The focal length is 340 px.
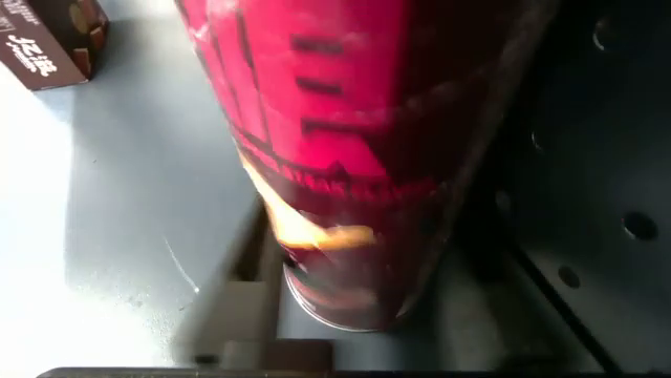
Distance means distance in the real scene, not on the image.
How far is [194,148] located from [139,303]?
97 millimetres

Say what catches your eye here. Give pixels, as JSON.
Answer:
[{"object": "can", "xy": [314, 125]}]

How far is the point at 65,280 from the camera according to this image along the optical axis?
172mm

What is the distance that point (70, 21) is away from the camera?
252mm

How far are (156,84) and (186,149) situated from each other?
7.6cm

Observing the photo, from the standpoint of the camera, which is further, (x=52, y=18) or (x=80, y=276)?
(x=52, y=18)

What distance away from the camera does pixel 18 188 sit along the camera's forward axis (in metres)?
0.21

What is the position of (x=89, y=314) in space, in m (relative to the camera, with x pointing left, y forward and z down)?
(0.117, 0.162, 0.060)

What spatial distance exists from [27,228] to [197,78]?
0.468 ft

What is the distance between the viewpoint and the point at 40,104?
250 millimetres

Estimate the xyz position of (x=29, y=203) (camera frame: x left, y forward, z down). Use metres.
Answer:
(0.179, 0.200, 0.009)

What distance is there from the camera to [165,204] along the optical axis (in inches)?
7.65

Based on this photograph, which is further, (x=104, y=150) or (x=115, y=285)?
(x=104, y=150)

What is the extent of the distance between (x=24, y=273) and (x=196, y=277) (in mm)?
92

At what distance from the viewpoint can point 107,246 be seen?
181 millimetres

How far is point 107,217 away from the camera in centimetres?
19.1

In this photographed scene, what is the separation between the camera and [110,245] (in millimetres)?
181
